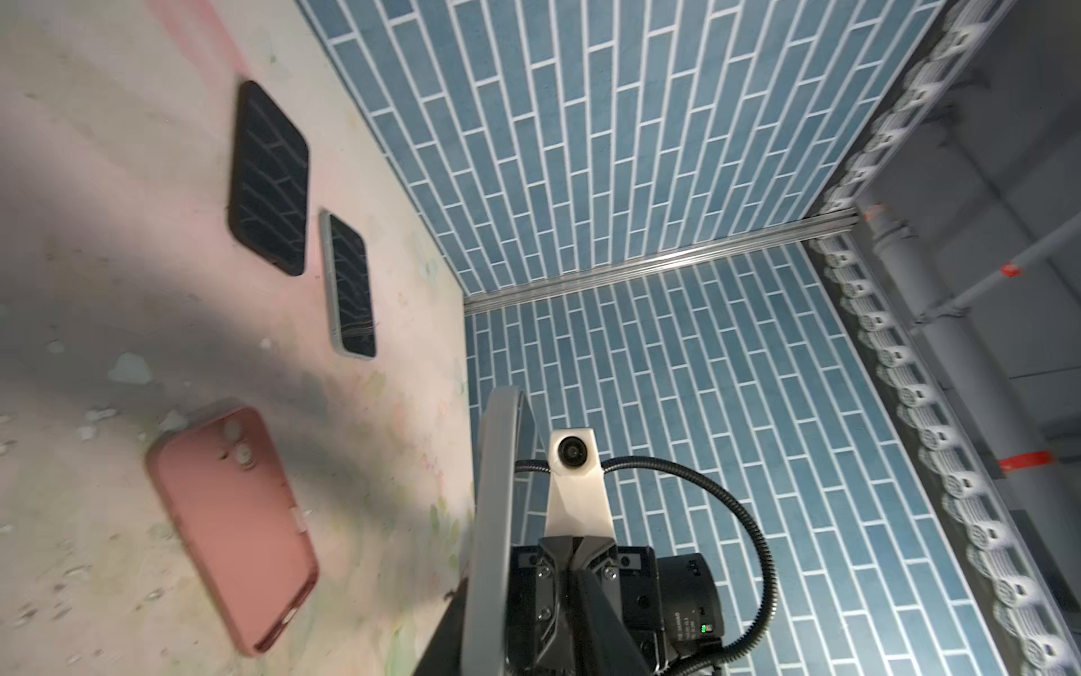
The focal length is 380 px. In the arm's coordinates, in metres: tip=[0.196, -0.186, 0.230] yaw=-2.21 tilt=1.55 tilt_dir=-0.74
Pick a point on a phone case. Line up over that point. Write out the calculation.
Phone case: pixel (215, 468)
Where the gripper would land: left of the image
Offset right in the image ≈ 0.047 m
Offset up in the image ≈ 0.128 m
Image right, in the arm's axes = (cos(yaw), sin(yaw)) = (cos(-2.21), sin(-2.21)) = (-0.597, -0.803)
Image up, in the arm's axes = (-sin(yaw), cos(yaw)) = (0.803, -0.597)
Move = offset right × image right + offset up × image up = 0.047 × (-0.597, -0.803) + 0.128 × (0.803, -0.597) = (0.075, -0.114) m
New position = tip + move = (0.196, -0.186) + (0.075, -0.114) = (0.271, -0.300) m
Distance to move = √(0.075² + (-0.114)²) = 0.136 m
Lined up already (within 0.02 m)? 0.136 ≥ 0.02, so no
